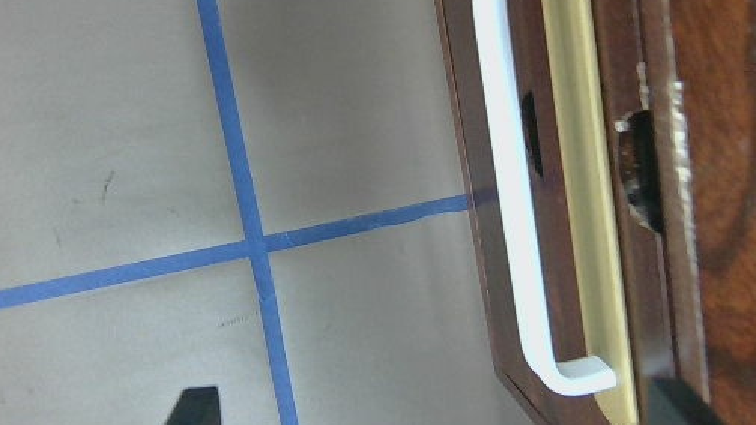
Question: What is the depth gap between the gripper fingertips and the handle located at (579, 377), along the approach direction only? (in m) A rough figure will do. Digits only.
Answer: 0.09

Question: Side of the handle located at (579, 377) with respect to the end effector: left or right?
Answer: right

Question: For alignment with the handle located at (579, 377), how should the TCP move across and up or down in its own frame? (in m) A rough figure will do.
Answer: 0.06 right, 0.04 down

